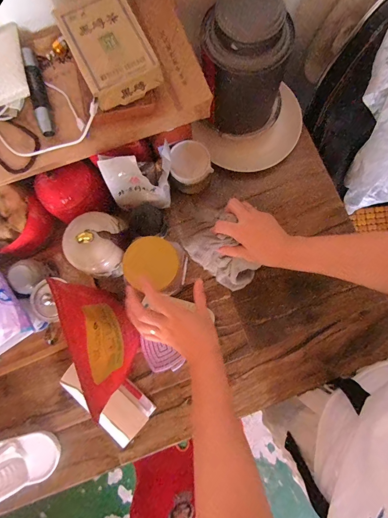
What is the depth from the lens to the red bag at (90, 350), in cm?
45.5
